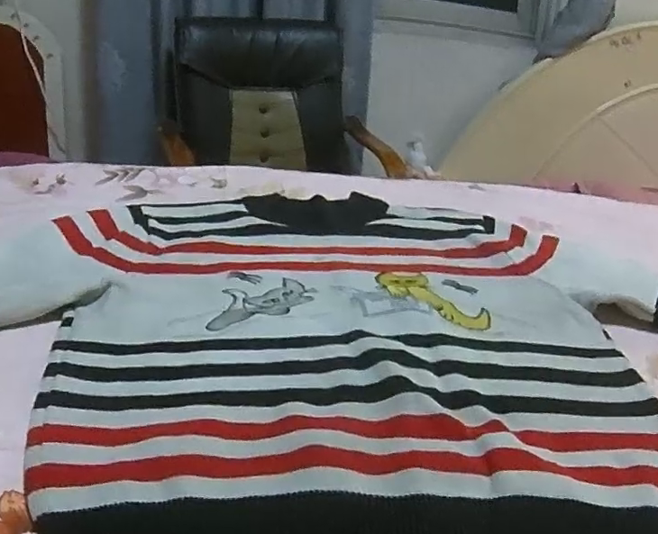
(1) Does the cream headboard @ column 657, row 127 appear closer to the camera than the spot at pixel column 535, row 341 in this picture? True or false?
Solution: false
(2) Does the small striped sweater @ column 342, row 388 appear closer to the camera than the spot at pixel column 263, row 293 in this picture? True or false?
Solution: true
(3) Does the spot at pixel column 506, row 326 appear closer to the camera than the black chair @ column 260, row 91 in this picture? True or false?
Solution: true
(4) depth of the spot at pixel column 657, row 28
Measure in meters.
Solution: 1.92 meters
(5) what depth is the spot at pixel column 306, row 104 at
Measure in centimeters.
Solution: 176 centimeters
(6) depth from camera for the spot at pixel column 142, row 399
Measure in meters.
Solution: 0.40 meters
